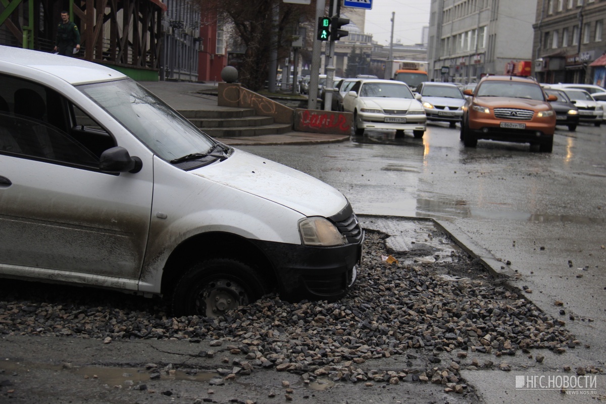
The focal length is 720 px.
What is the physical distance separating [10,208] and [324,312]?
205 centimetres

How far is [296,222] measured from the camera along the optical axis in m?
4.47

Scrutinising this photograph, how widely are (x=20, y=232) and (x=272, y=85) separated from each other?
2939 cm

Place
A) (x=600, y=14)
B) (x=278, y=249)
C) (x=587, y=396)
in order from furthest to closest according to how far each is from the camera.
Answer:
(x=600, y=14) → (x=278, y=249) → (x=587, y=396)

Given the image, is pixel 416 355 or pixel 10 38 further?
pixel 10 38

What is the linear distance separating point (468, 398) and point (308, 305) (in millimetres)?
1273

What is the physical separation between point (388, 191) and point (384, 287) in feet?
17.9

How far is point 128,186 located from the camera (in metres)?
4.45

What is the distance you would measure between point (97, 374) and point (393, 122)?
17.7 metres

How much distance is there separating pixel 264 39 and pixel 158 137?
2481 centimetres

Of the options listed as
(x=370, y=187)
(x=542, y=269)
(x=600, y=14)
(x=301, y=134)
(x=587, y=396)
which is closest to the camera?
(x=587, y=396)

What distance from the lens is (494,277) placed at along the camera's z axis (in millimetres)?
6113

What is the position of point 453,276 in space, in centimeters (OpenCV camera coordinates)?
(129, 64, 619)

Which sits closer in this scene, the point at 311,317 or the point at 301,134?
the point at 311,317

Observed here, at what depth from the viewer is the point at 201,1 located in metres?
29.9

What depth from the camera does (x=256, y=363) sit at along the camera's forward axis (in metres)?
3.90

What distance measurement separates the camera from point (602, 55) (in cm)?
5156

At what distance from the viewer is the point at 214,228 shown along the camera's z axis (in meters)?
4.38

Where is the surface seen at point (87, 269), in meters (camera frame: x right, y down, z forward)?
(-1.35, 0.42, 4.55)

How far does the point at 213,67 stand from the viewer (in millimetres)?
63500

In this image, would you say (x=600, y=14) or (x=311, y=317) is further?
(x=600, y=14)

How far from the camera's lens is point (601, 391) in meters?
3.79

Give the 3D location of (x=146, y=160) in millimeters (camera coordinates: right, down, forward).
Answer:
(-973, -255, 4492)
